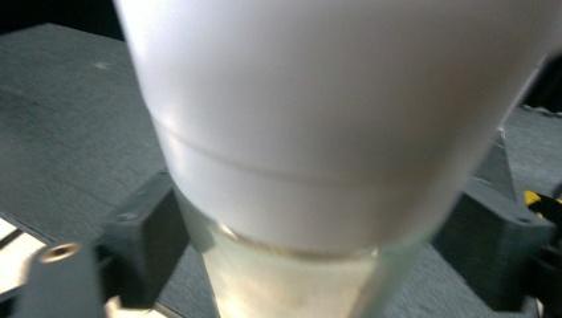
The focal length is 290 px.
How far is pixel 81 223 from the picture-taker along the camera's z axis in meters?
0.16

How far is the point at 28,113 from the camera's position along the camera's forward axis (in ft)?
0.82

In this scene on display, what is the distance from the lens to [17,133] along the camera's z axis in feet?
0.75

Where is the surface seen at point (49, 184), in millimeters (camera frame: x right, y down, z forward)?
(-151, 16, 188)

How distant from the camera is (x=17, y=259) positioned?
0.34 m

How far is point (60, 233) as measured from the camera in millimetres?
157

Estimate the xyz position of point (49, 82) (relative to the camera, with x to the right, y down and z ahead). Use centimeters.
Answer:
(-23.3, -7.8, 28.9)

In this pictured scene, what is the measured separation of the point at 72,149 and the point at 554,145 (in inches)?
76.86

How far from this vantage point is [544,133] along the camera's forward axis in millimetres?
1506

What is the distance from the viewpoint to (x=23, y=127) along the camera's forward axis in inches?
9.16

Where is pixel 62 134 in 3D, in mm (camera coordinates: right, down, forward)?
(-174, -20, 228)

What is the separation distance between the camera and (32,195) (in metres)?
0.18

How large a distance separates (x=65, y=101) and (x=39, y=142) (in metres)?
0.06

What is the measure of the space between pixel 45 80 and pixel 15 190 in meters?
0.17

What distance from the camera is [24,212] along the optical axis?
16.9 cm
